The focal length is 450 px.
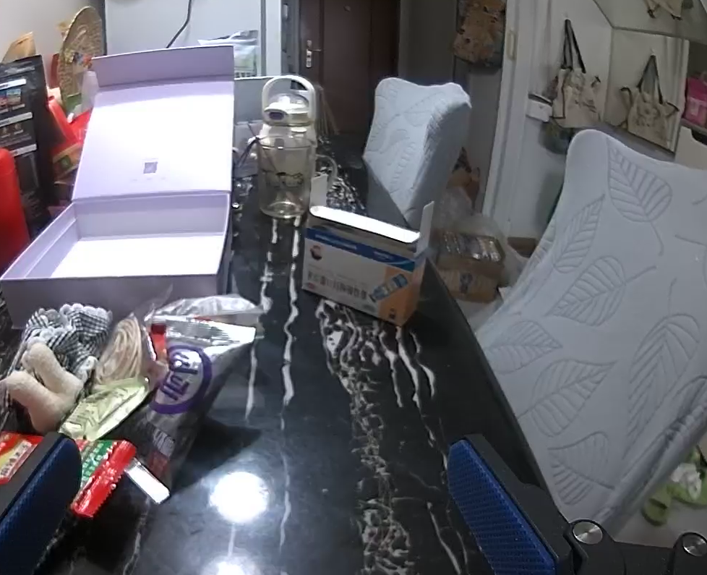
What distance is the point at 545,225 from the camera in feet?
7.427

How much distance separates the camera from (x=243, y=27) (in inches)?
41.76

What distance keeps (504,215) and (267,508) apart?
2.203 m

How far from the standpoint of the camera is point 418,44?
3.412 meters

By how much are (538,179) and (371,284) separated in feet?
6.635

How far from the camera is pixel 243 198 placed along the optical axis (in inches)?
27.84

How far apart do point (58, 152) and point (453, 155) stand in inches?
25.15

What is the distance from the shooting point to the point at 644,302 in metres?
0.473

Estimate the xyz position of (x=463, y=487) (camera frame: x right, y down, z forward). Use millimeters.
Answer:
(30, 49, 103)

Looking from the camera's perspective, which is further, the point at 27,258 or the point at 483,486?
the point at 27,258

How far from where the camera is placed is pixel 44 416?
0.240 meters

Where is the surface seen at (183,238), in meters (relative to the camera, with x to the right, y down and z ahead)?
(-0.219, -0.065, 0.546)

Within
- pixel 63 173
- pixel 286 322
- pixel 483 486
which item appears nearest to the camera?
pixel 483 486

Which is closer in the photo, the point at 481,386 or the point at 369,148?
the point at 481,386

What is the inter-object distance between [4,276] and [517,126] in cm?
213.8

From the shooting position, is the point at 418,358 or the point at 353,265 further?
the point at 353,265

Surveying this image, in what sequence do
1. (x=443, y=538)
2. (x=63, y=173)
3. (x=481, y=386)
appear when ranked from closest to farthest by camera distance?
(x=443, y=538)
(x=481, y=386)
(x=63, y=173)

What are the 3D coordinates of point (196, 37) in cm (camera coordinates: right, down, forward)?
(-40.2, -70.3, 104.3)

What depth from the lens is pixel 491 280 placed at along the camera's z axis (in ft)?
6.266

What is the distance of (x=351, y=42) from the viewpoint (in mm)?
3604

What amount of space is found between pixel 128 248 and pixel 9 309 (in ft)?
0.635

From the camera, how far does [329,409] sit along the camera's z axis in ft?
1.077

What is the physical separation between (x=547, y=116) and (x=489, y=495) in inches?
87.78
